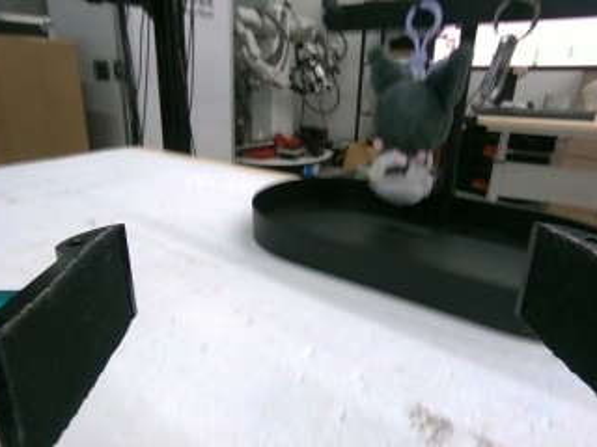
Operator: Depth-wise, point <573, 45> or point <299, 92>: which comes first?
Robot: Point <573, 45> is closer to the camera.
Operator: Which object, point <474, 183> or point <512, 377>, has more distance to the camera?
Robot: Farther: point <474, 183>
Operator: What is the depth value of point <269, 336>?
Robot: 0.224 metres, roughly.
